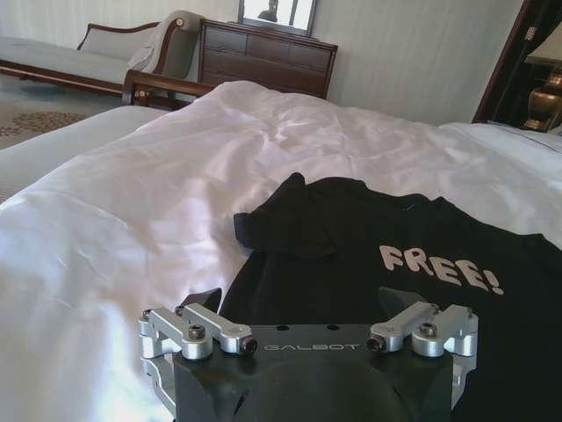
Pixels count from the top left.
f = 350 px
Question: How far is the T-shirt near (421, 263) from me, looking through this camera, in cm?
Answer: 46.8 centimetres.

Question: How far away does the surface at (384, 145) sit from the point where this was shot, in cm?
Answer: 102.8 centimetres.

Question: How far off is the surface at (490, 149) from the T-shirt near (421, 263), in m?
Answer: 1.136 metres.

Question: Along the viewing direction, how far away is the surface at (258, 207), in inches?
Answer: 18.6 inches.

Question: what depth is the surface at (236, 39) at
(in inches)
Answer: 112.7 inches.

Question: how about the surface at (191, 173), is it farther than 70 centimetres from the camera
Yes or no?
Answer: No.

